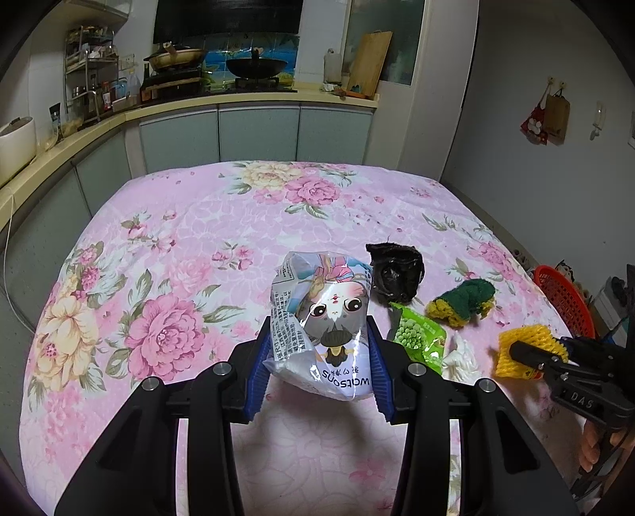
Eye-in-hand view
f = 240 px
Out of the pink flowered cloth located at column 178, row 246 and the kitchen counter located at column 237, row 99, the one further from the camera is the kitchen counter.
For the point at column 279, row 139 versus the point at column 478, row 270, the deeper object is the point at column 279, row 139.
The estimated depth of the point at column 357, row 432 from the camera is 13 centimetres.
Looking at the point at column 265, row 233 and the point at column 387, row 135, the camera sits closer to the point at column 265, row 233.
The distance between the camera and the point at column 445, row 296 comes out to 20 centimetres.
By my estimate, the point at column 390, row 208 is 34 centimetres from the camera.
